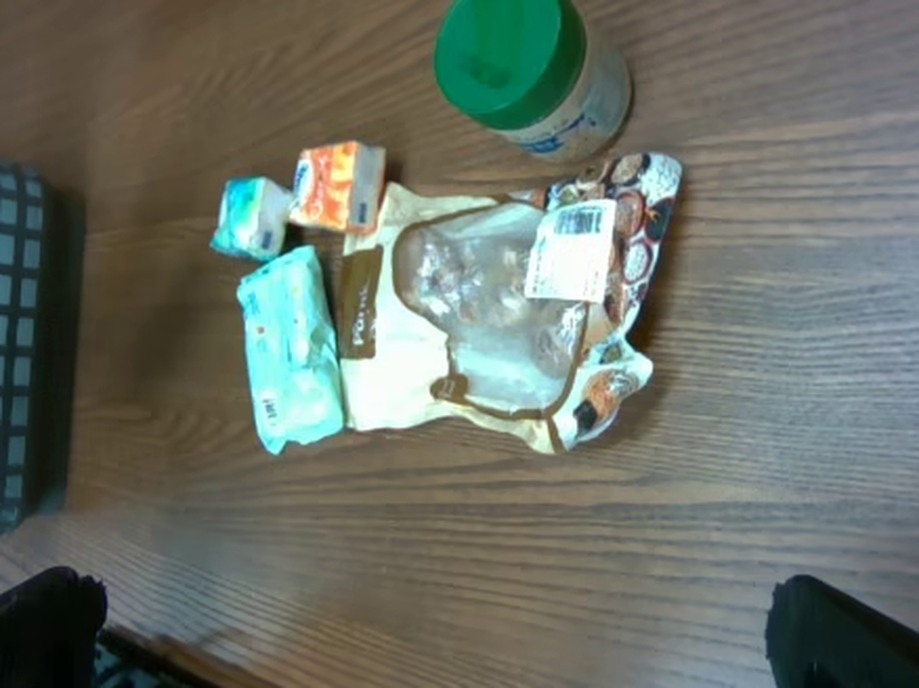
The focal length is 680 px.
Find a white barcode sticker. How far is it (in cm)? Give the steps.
Location: (571, 248)
Edge pixels: (566, 299), (573, 205)
Size in the image = √((573 - 566)² + (299 - 205)²) = 94 px
Actual size ≈ 4.7 cm
Depth = focal length · actual size / size in the image = 680 · 4.7 / 94 = 34.0 cm
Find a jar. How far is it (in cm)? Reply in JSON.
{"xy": [529, 68], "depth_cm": 28.5}
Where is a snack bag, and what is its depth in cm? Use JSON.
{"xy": [492, 284], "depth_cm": 35.9}
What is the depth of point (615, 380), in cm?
30.9
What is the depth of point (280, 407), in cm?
45.9
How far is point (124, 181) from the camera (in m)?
0.635
